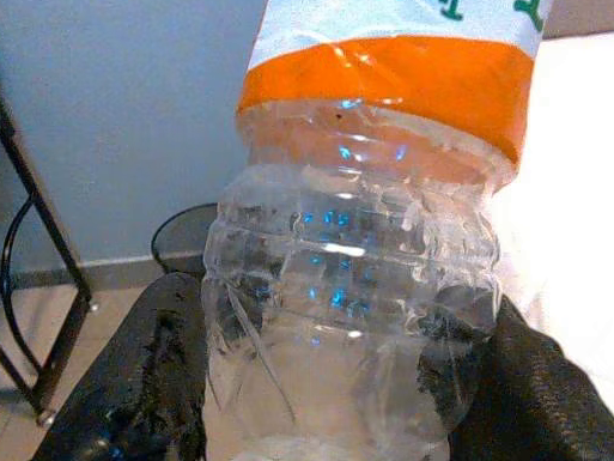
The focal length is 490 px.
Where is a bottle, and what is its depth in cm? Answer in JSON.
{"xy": [351, 289], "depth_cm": 6.7}
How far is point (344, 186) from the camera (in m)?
0.066
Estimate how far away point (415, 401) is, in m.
0.072
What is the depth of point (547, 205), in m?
0.438
